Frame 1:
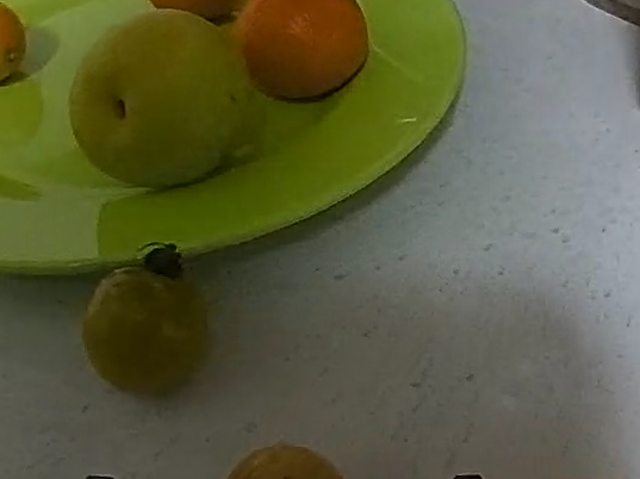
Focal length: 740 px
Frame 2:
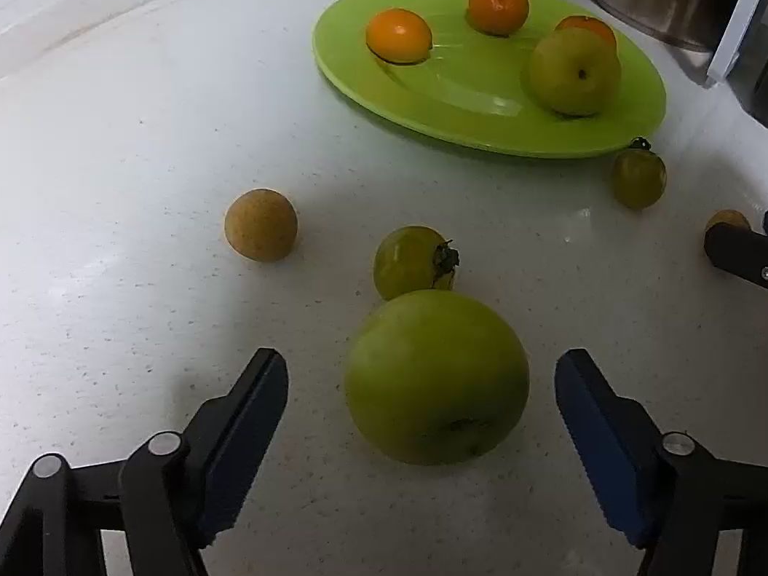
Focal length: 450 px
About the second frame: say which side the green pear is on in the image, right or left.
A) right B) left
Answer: A
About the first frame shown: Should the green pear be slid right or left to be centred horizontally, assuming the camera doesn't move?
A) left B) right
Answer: B
